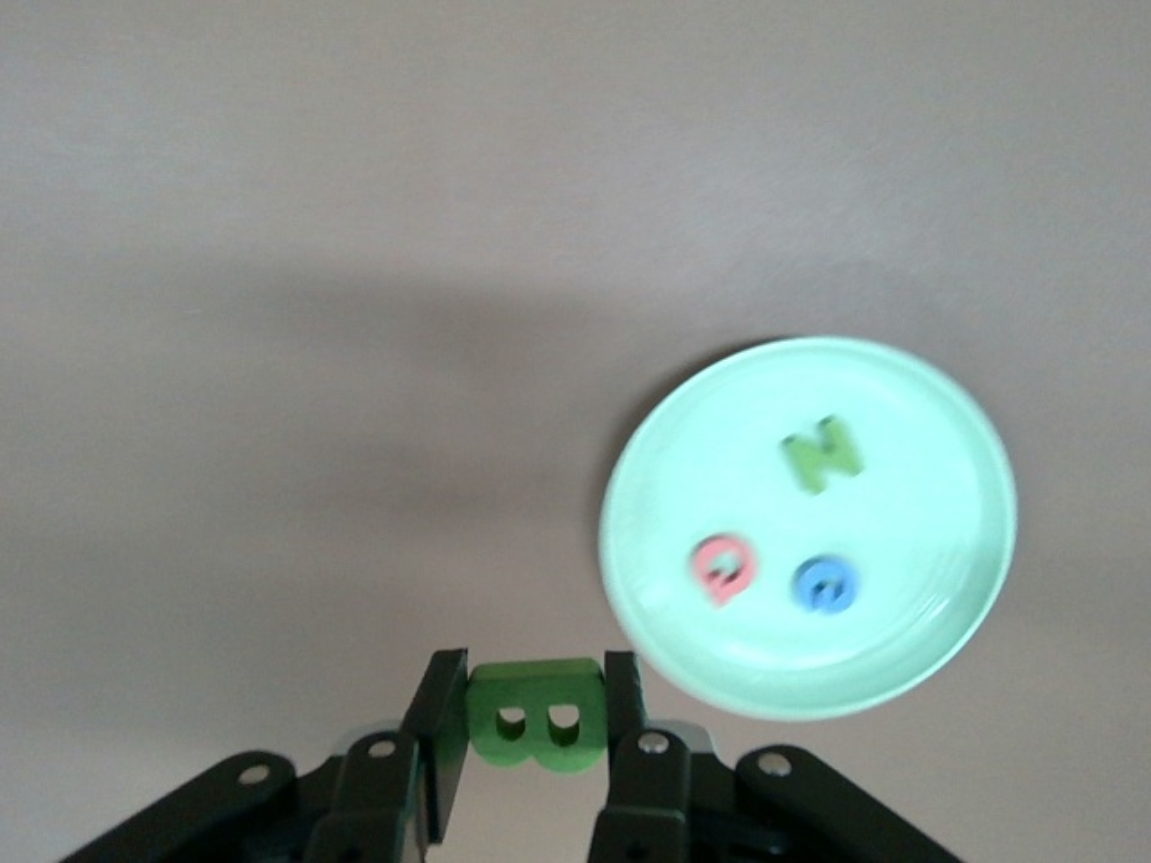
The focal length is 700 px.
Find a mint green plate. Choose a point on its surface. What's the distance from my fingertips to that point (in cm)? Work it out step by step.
Where the fingertips would meet: at (533, 687), depth: about 16.4 cm
Mint green plate: at (801, 453), depth: about 34.9 cm
Forward = object depth - fingertip depth = 34.9 - 16.4 = 18.5 cm
Right of the fingertips: about 12.2 cm
Down from the fingertips: about -5.0 cm
Distance = sqrt(forward^2 + right^2 + down^2) = sqrt(18.5^2 + 12.2^2 + (-5.0)^2) = 22.7 cm
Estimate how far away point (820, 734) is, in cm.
39.2
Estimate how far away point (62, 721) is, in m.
0.42
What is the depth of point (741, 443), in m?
0.35
